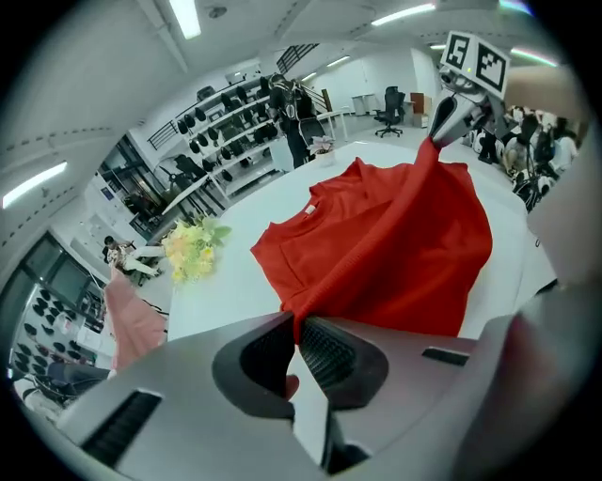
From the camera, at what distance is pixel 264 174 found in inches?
116.00

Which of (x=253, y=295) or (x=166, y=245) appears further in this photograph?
(x=166, y=245)

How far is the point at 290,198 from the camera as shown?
351 mm

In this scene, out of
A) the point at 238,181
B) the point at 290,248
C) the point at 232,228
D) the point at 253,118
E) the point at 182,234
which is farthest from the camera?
the point at 238,181

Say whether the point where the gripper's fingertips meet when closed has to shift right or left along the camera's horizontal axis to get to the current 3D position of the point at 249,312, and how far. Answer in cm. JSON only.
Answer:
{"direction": "left", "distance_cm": 7.9}

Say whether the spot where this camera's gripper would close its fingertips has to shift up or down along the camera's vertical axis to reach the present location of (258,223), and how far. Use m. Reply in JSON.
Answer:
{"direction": "up", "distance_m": 0.094}

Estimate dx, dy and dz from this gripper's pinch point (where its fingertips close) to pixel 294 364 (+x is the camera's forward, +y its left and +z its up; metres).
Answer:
(0.019, 0.012, -0.087)

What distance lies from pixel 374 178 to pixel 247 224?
29.9 centimetres

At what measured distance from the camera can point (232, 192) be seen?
266.7cm

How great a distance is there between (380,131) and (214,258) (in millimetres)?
4298

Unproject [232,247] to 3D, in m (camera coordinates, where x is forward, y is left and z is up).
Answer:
(0.295, 0.143, -0.016)

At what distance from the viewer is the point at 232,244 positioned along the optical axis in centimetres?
30.2

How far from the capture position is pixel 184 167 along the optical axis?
99.01 inches

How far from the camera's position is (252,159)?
11.408 ft

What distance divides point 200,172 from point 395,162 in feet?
12.27

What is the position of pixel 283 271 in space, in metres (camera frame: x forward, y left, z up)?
(0.193, 0.020, -0.043)

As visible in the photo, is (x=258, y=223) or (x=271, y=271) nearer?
(x=271, y=271)

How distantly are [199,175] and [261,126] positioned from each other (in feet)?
5.99

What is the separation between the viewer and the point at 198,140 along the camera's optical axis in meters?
1.79

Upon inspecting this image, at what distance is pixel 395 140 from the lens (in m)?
2.29

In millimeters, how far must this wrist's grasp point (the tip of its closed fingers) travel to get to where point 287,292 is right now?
73

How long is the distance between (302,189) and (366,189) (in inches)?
6.76

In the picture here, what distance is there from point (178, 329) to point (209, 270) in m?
0.14

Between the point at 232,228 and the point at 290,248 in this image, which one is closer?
the point at 290,248

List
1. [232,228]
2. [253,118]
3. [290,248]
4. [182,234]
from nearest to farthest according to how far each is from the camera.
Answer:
[290,248], [182,234], [232,228], [253,118]

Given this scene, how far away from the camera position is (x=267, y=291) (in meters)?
0.20

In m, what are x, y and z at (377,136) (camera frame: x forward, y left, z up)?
(2.623, -1.854, 2.433)
